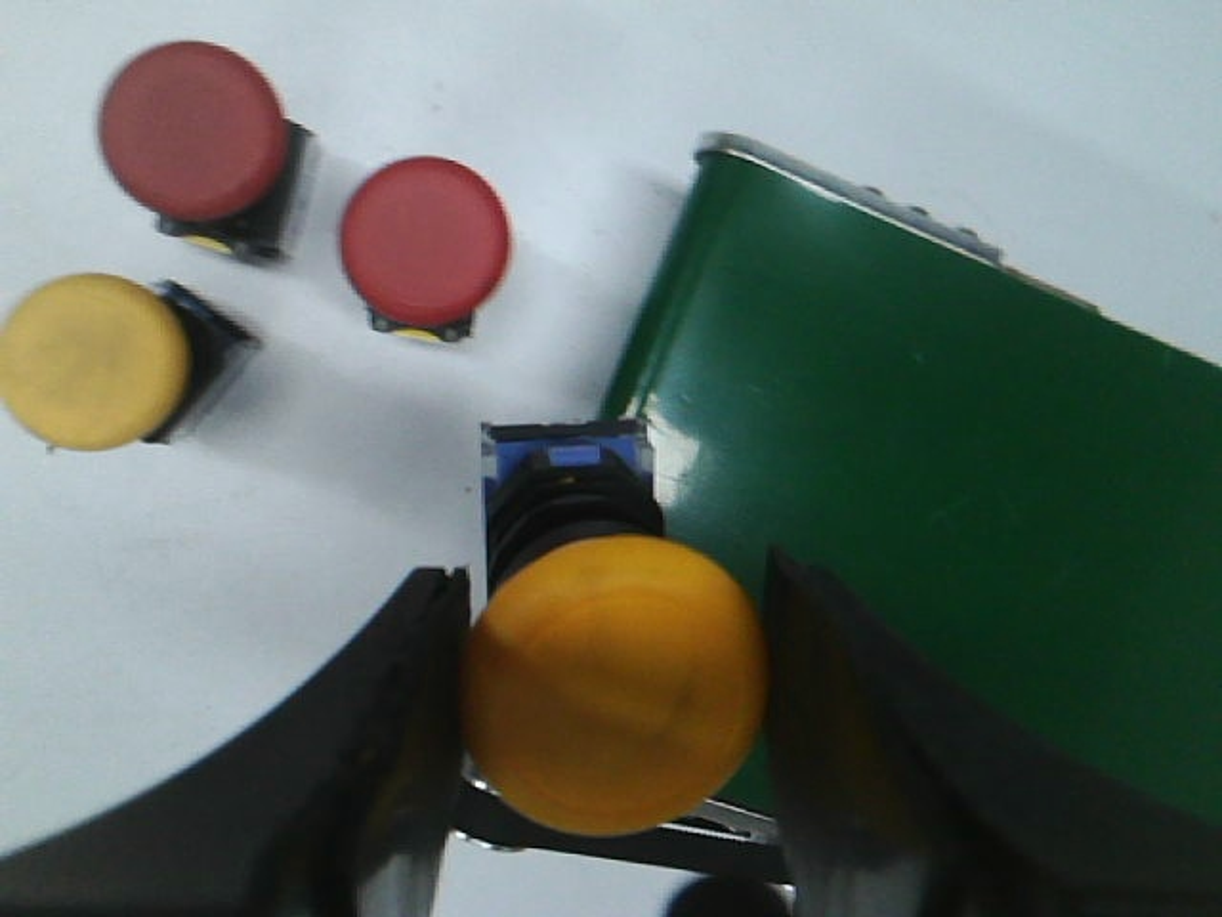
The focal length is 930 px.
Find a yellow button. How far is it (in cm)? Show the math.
Location: (96, 354)
Opposite edges: (95, 274), (95, 449)
Apparent size = 449 − 274 = 175 px
True size ≈ 3.7 cm
Distance = focal length × true size ÷ apparent size = 930 × 3.7 ÷ 175 = 19.7 cm
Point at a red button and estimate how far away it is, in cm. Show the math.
Location: (193, 132)
Opposite edges: (152, 51), (233, 213)
Apparent size = √((233 − 152)² + (213 − 51)²) = 181 px
True size ≈ 3.7 cm
Distance = focal length × true size ÷ apparent size = 930 × 3.7 ÷ 181 = 19.0 cm
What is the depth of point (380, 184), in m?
0.21
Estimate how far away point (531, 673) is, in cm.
11.2
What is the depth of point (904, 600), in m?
0.24
